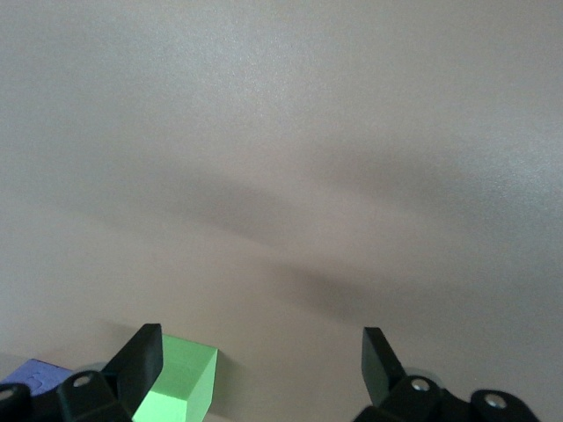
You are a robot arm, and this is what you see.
does the gripper need to shift left to line up with the purple block at (35, 374)
(A) Yes
(B) No

(A) Yes

vertical offset of the purple block at (35, 374) from the tool axis in the gripper frame?
(A) down: 4.1 inches
(B) up: 4.1 inches

(A) down: 4.1 inches

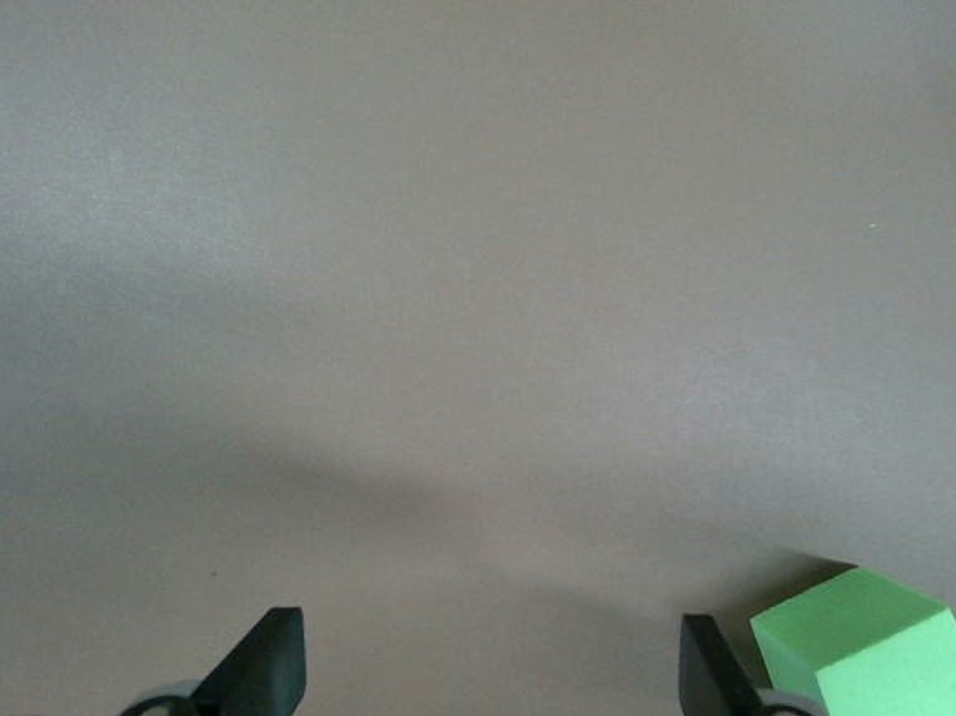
does the gripper need to shift left to line up with the green block at (874, 675)
(A) Yes
(B) No

(B) No

vertical offset of the green block at (874, 675) from the tool axis in the gripper frame?
(A) up: 1.9 inches
(B) down: 1.9 inches

(B) down: 1.9 inches

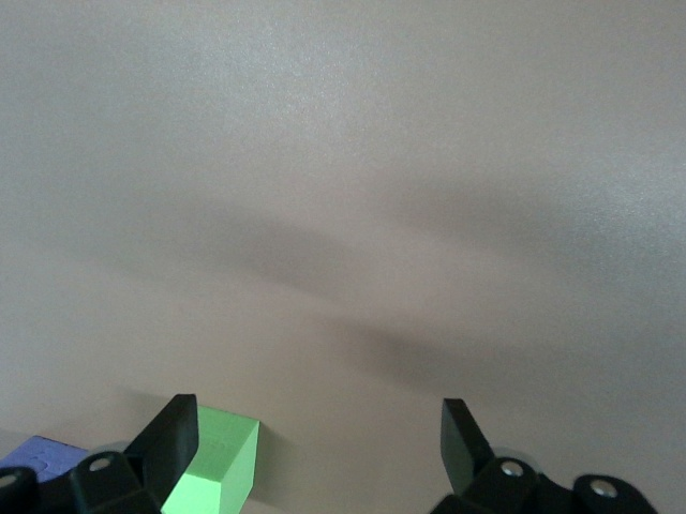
does the gripper need to shift left to line up with the purple block at (44, 455)
(A) No
(B) Yes

(B) Yes

vertical offset of the purple block at (44, 455) from the tool axis in the gripper frame?
(A) up: 4.1 inches
(B) down: 4.1 inches

(B) down: 4.1 inches

